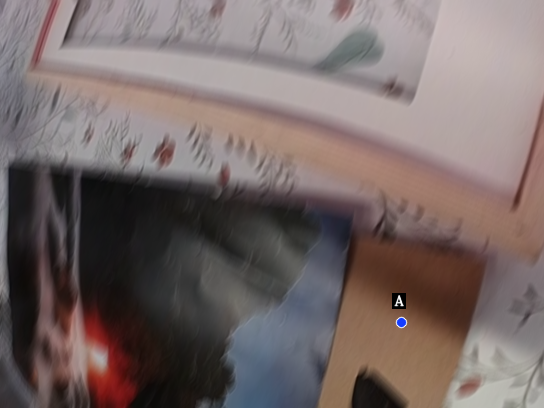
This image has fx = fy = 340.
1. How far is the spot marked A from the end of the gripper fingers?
68 millimetres
